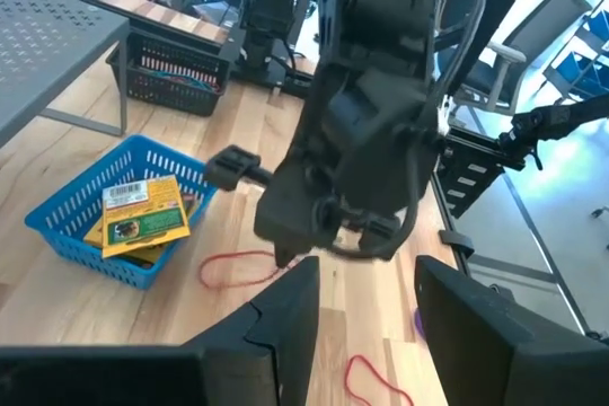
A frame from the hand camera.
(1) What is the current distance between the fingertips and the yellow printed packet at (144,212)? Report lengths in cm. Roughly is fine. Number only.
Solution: 30
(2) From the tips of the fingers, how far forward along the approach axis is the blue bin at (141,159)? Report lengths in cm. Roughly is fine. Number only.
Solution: 31
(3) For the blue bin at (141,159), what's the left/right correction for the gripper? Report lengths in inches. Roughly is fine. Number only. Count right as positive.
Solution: -9
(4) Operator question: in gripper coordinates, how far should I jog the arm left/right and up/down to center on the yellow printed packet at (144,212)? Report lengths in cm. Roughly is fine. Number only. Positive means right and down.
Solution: [-19, 7]
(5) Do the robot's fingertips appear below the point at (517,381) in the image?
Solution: no
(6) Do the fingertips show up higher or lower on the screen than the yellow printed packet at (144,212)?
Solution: lower
